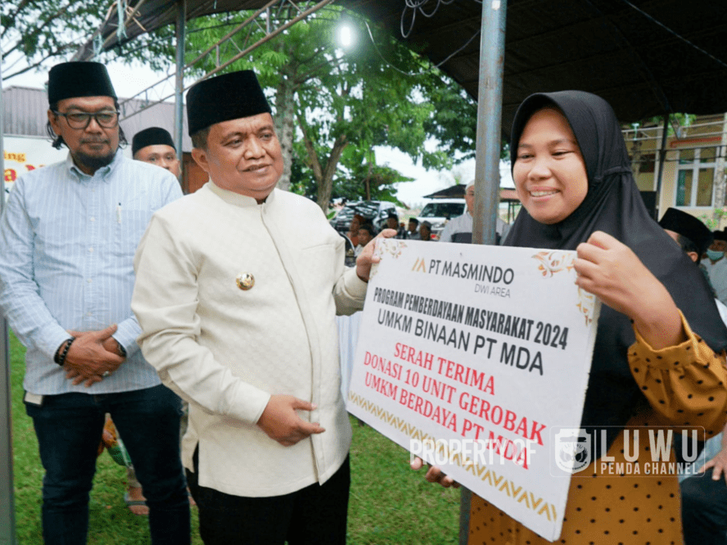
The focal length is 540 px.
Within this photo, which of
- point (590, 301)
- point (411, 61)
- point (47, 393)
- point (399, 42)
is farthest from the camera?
point (411, 61)

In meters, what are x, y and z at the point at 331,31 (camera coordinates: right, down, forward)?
(-0.66, -5.08, 11.48)

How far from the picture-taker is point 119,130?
2.44 m

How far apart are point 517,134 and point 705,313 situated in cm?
63

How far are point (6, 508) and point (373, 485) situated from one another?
210cm

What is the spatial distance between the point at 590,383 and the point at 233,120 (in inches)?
47.7

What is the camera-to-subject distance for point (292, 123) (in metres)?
13.1

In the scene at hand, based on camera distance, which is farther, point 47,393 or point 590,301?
point 47,393

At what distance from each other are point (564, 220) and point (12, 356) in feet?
24.4

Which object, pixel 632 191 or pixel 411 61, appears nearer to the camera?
pixel 632 191

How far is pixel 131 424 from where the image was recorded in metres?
2.18

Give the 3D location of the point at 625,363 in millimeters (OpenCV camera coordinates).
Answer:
(584, 204, 1211)

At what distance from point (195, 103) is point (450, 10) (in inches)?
255

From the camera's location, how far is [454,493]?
11.9ft

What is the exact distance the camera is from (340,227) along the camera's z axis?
74.9 ft

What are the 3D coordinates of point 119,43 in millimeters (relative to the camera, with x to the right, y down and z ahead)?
(-3434, -3228, 7697)

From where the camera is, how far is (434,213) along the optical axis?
2539 cm

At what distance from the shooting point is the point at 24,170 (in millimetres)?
11238

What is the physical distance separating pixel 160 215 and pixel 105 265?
726mm

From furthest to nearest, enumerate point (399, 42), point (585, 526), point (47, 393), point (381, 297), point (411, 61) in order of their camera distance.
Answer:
point (411, 61) → point (399, 42) → point (47, 393) → point (381, 297) → point (585, 526)

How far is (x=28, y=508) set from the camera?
3.38 metres

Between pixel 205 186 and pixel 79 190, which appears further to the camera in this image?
pixel 79 190

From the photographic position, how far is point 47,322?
6.66ft
